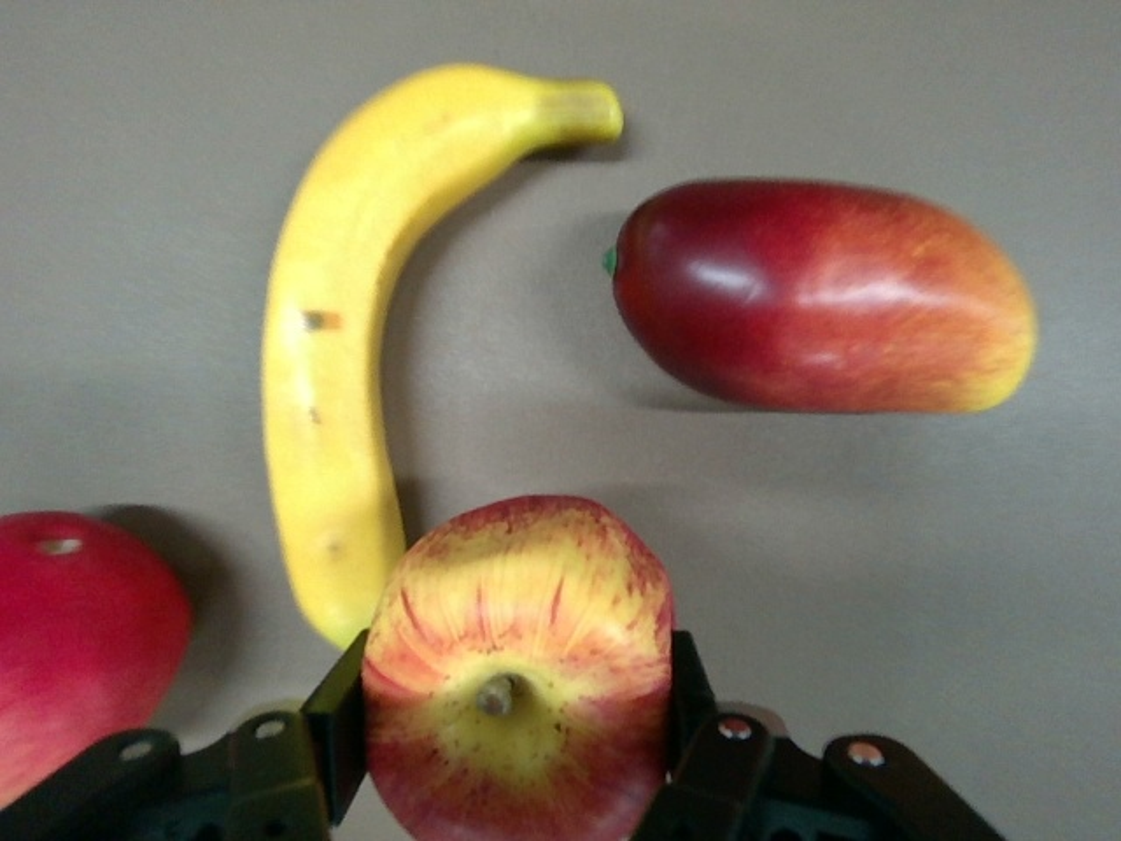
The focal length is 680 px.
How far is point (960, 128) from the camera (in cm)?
22.4
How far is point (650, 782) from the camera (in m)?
0.127
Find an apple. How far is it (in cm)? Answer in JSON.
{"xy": [519, 605], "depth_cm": 12.4}
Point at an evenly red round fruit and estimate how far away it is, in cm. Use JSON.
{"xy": [72, 650], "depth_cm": 17.5}
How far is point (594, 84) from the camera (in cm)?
20.5
